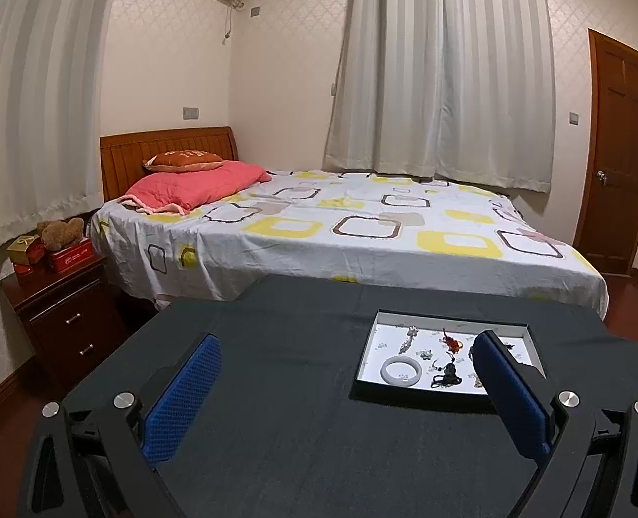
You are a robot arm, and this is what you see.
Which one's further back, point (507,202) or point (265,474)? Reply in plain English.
Point (507,202) is further.
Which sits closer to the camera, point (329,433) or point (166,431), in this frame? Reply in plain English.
Closer: point (166,431)
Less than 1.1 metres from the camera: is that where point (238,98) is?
No.
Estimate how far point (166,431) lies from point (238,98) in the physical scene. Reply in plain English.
Estimated: 2.620 metres.
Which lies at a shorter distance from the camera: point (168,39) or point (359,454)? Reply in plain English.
I'd say point (359,454).
